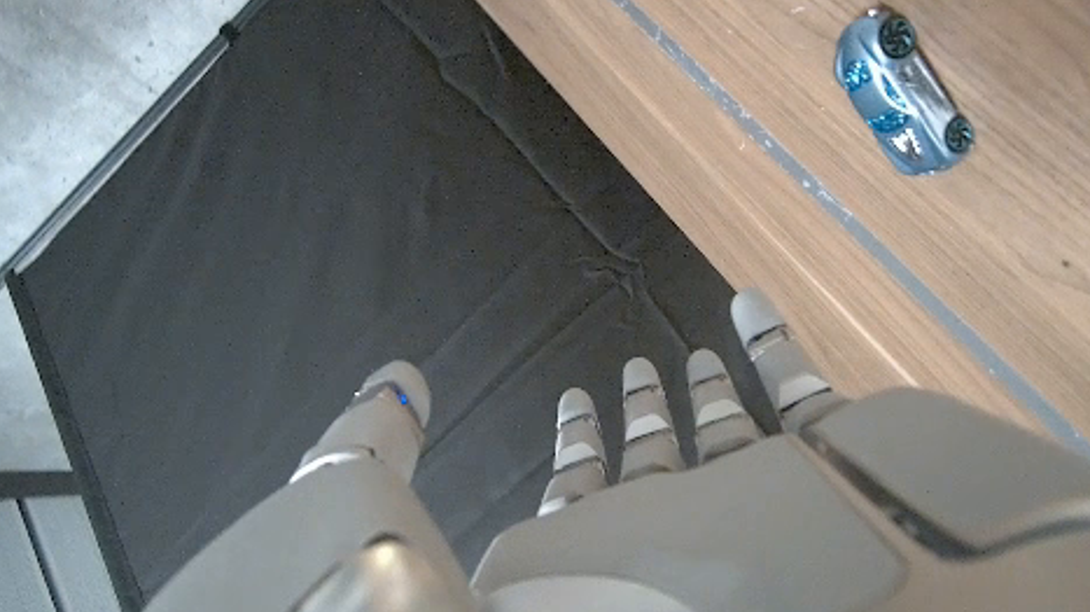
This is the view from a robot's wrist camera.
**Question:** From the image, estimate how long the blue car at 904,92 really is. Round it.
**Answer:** That's around 7 cm.

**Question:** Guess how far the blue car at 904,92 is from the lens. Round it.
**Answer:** It's about 22 cm away.

